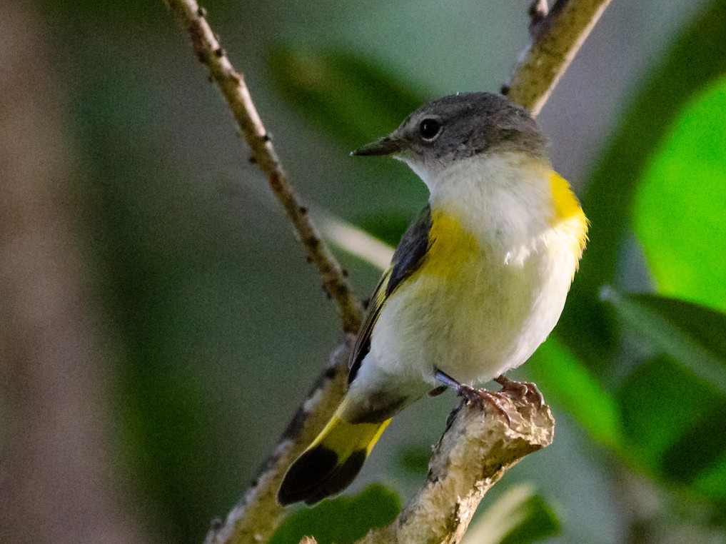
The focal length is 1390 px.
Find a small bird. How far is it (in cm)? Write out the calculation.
Position in the image: (452, 275)
Edge pixels: (315, 501), (531, 117)
Size in the image = √((531 - 315)² + (501 - 117)²) = 441 px
Physical size ≈ 9.8 cm
Depth = focal length × physical size / size in the image = 1390 × 9.8 / 441 = 30.9 cm
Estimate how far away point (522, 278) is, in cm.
29.3
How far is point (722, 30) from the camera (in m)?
0.364
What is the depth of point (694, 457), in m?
0.307
